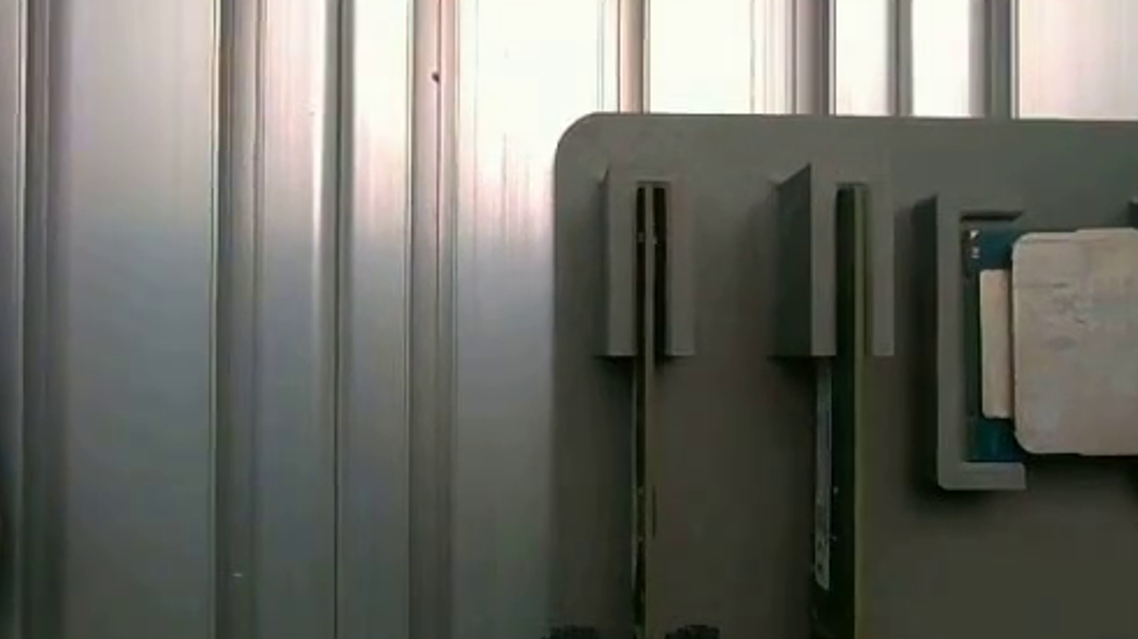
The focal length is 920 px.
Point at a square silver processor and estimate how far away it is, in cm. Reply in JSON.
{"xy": [1115, 319], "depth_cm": 17.4}
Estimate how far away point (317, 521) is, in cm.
18.8
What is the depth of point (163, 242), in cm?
18.7
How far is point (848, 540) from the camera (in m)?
0.16
